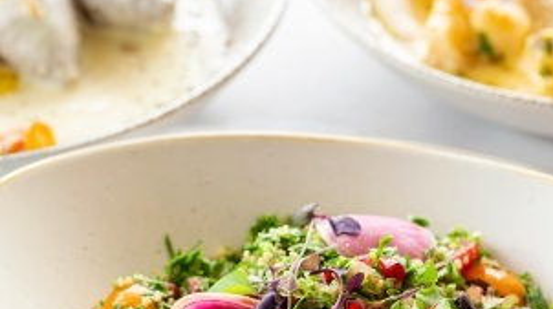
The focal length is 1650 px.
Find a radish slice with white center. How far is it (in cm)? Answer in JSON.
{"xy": [374, 233], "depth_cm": 55.3}
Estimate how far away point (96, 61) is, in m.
0.774
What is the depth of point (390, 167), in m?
0.595
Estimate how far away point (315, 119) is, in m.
0.747
